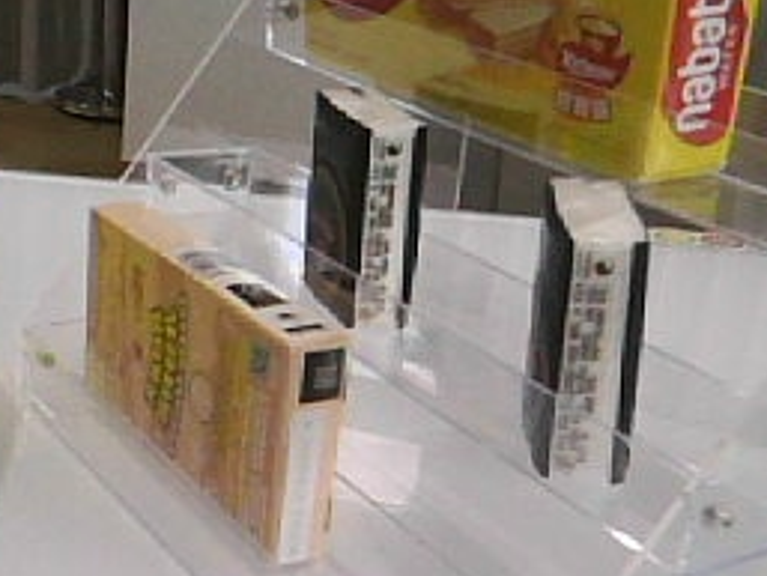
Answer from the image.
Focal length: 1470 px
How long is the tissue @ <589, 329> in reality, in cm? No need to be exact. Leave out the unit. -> 8
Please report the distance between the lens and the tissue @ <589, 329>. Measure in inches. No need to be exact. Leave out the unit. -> 16
